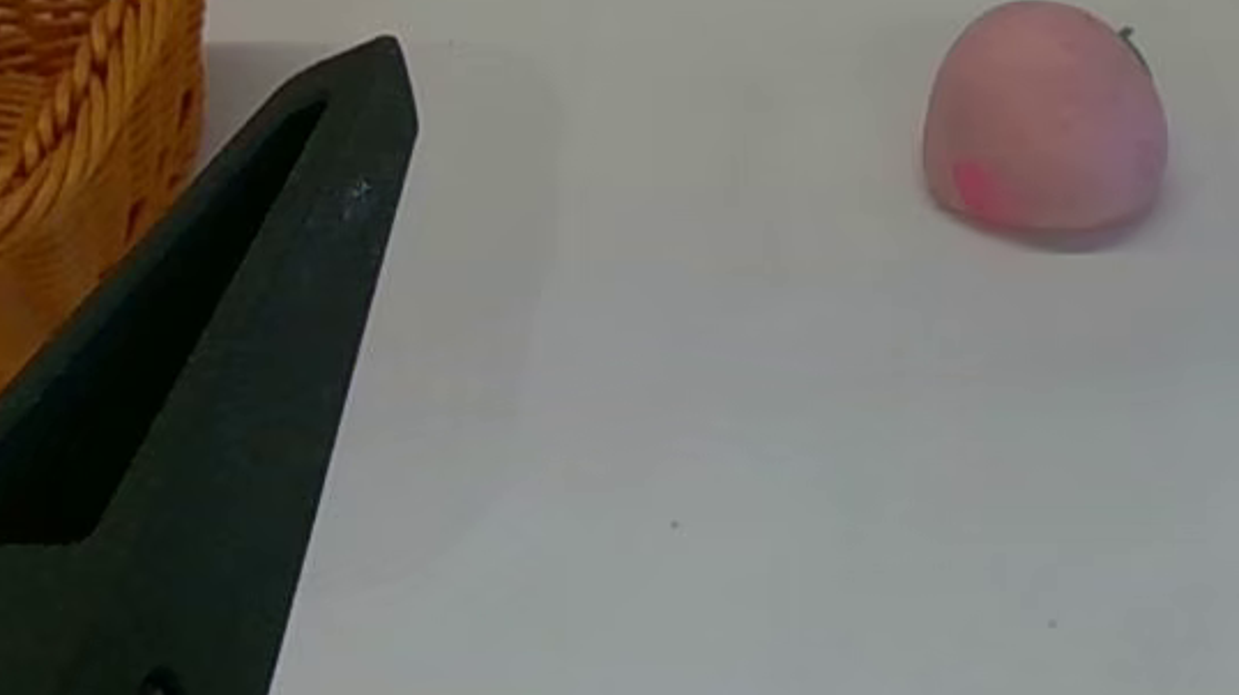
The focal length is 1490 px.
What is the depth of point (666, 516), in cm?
34.1
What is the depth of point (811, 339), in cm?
37.9
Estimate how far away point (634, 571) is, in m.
0.330
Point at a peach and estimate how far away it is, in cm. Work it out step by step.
Location: (1044, 120)
Endpoints: (929, 100), (1168, 148)
Size in the image = √((1168 − 929)² + (148 − 100)²) = 244 px
Real size ≈ 6.4 cm
Depth = focal length × real size ÷ size in the image = 1490 × 6.4 ÷ 244 = 39.1 cm
